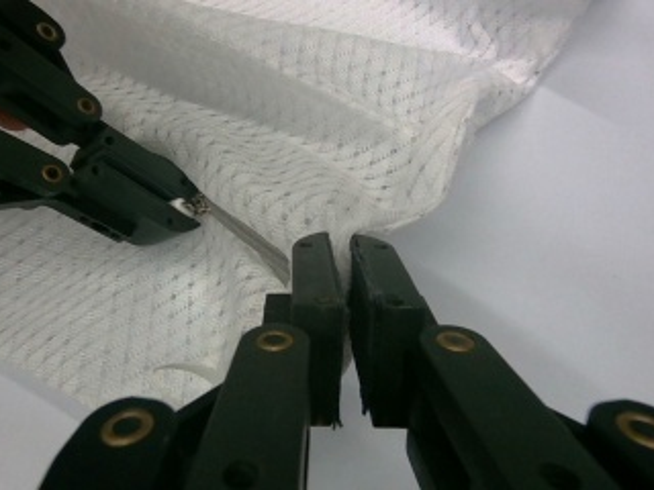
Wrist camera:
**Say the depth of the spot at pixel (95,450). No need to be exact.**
about 2 in

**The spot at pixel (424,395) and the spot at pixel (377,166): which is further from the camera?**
the spot at pixel (377,166)

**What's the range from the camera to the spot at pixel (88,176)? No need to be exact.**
about 5 in

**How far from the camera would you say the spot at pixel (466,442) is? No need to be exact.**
about 2 in

